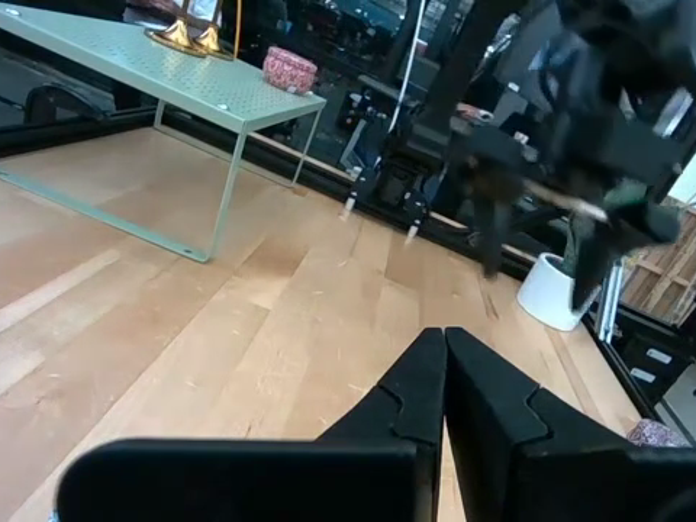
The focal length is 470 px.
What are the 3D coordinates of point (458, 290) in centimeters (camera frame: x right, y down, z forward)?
(14.8, 4.0, 61.3)

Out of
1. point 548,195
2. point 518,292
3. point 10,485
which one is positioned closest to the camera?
point 10,485

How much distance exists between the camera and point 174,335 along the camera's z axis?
0.343m

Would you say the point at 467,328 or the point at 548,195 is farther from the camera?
the point at 467,328

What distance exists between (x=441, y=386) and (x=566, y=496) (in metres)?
0.031

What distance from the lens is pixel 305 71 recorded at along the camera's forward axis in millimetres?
585

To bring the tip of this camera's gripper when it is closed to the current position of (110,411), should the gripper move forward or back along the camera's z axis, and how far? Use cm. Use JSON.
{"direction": "forward", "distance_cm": 16.4}

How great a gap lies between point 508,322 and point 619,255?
247 mm

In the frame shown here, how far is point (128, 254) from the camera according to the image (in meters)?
0.408

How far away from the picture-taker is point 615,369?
57.7cm

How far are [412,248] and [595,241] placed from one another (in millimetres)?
339

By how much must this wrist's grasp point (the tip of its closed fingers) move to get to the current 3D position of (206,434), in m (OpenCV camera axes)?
(-0.103, 0.080, 0.172)

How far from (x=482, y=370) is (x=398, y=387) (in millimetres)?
17

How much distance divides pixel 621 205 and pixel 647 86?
0.089 meters

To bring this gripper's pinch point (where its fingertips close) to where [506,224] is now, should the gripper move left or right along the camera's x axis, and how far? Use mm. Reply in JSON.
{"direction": "right", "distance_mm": 98}

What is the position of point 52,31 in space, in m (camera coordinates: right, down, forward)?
(-0.230, -0.181, 0.394)

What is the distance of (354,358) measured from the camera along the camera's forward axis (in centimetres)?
39.5

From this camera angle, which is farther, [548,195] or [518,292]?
[518,292]

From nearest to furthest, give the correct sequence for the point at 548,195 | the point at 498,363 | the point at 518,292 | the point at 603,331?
the point at 498,363 < the point at 548,195 < the point at 603,331 < the point at 518,292

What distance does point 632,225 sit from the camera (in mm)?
343

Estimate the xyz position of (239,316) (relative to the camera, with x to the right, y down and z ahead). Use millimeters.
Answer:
(-86, 45, 389)

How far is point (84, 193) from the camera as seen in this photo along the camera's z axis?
47.0 cm

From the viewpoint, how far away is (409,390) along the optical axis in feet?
0.235

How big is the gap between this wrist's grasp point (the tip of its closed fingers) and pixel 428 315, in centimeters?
41.6

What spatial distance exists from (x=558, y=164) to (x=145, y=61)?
0.364m

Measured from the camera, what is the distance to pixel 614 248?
0.350 metres

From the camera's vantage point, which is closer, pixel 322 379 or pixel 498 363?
pixel 498 363
